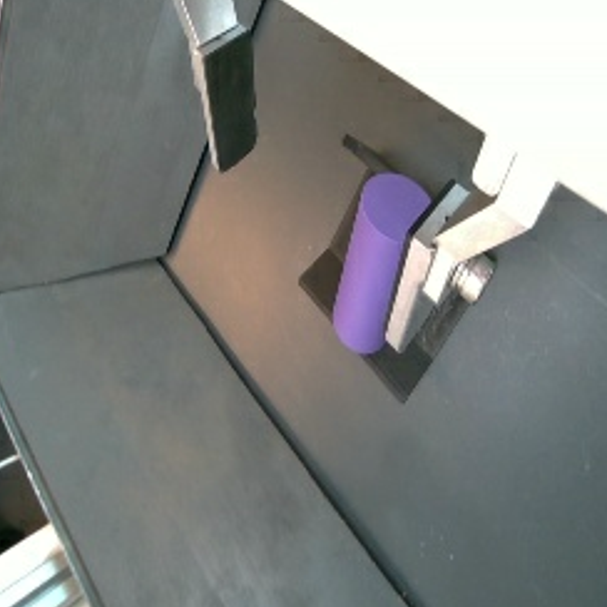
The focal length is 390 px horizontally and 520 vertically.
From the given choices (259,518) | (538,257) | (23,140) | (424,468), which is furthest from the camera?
(23,140)

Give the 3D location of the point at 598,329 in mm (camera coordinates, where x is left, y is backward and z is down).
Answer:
(-208, -278, 14)

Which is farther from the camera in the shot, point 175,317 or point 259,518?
point 175,317

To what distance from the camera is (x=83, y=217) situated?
44.1 cm

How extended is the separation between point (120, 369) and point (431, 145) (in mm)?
360

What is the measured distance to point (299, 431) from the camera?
40.3cm

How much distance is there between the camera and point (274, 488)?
38.4 centimetres

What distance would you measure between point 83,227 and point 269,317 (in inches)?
9.40

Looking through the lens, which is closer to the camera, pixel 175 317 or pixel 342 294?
pixel 342 294

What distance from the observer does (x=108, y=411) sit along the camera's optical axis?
0.407m

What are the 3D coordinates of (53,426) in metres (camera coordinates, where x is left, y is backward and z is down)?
(0.265, -0.401, 0.098)

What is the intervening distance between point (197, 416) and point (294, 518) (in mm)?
127

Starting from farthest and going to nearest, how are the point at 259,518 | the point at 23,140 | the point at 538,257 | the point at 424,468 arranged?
the point at 23,140 → the point at 259,518 → the point at 424,468 → the point at 538,257

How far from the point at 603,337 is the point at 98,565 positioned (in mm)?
443

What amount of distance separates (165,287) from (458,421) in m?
0.339

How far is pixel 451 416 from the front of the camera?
330 millimetres

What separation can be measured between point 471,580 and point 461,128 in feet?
0.928

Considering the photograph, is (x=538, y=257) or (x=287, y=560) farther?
(x=287, y=560)

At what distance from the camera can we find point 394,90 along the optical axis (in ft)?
1.089

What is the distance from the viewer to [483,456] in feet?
1.051

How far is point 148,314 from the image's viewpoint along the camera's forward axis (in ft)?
1.480

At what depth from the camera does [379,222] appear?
24.5 centimetres

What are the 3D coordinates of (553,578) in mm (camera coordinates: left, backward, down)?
(-192, -303, 159)
